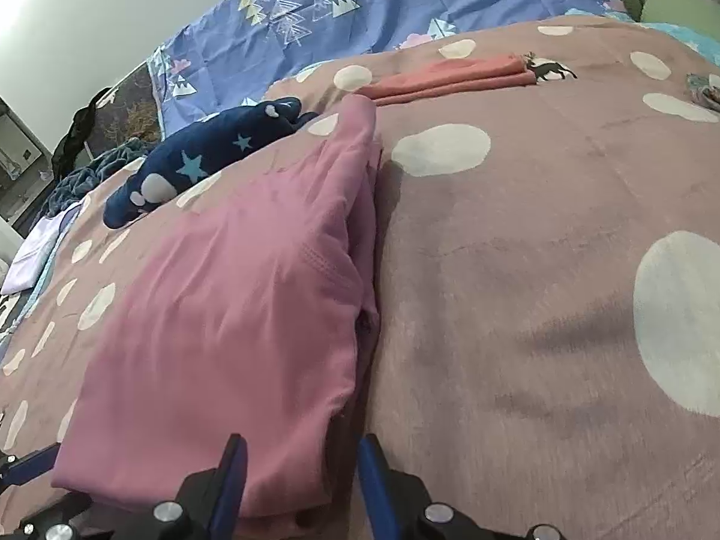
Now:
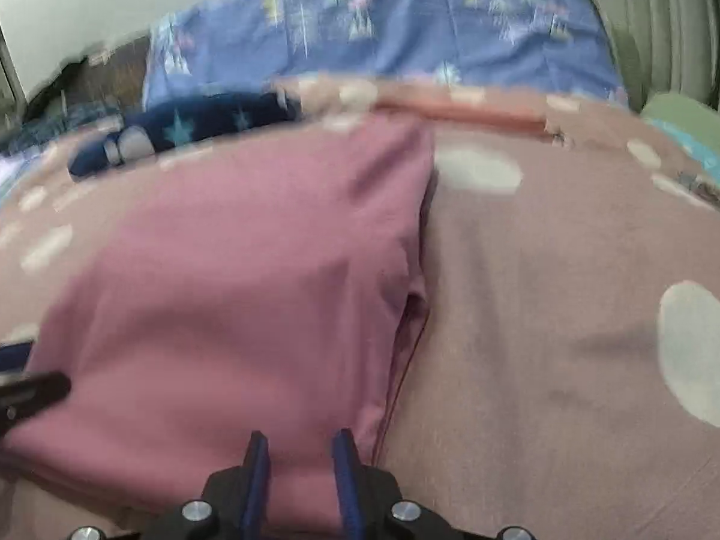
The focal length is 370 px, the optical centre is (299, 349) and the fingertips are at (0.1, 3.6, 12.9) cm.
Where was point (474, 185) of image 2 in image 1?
[436, 164]
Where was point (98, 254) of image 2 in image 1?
[128, 299]
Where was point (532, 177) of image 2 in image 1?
[501, 138]
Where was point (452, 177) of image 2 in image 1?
[413, 160]
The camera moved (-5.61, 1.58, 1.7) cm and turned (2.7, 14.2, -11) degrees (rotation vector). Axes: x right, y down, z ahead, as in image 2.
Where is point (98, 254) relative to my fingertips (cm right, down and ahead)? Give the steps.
In image 1: (128, 299)
Lens distortion: too large to triangulate
Estimated depth ~ 20.1 cm
Right of the camera ~ -12.7 cm
Down from the camera ~ -6.0 cm
From the fingertips = (right, down, depth) - fingertips = (-12.7, -6.0, 20.1) - (0.1, 3.6, 12.9) = (-12.8, -9.6, 7.2) cm
Between the fingers? no
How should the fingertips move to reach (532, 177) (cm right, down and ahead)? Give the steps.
In image 1: (501, 138)
Lens distortion: too large to triangulate
Estimated depth ~ 19.0 cm
Right of the camera ~ 15.5 cm
Down from the camera ~ -11.4 cm
From the fingertips = (right, down, depth) - fingertips = (15.5, -11.4, 19.0) - (0.1, 3.6, 12.9) = (15.4, -15.0, 6.1) cm
Between the fingers? no
